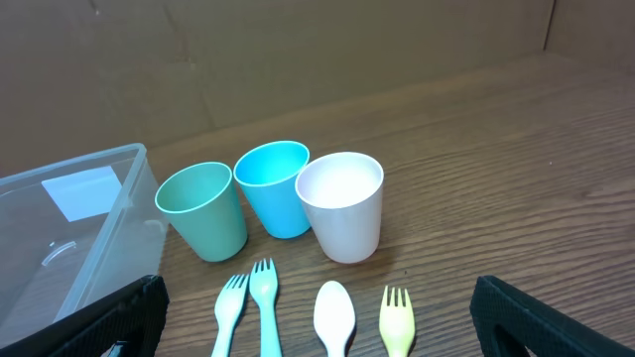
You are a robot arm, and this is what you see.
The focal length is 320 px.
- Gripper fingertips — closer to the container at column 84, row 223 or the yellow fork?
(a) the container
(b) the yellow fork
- b
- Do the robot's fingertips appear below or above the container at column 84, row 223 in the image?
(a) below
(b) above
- a
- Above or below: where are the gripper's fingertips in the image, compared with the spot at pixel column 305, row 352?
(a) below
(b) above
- b
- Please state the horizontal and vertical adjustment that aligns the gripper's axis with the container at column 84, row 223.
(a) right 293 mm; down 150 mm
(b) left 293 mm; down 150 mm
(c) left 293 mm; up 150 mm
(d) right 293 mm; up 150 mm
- b
